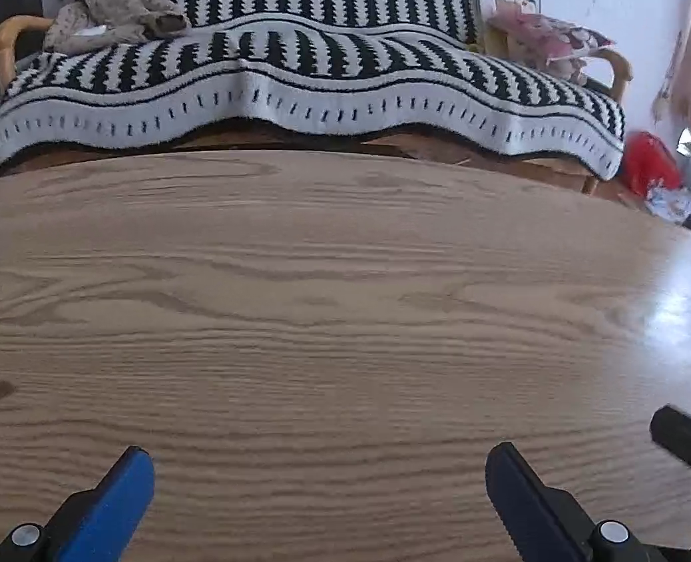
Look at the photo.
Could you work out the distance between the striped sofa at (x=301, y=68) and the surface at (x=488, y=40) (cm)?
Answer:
81.0 cm.
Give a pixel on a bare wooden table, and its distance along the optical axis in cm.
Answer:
(x=315, y=314), 22.5 cm
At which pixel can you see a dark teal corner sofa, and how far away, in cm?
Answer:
I'd need a view that shows the dark teal corner sofa, and this one doesn't.
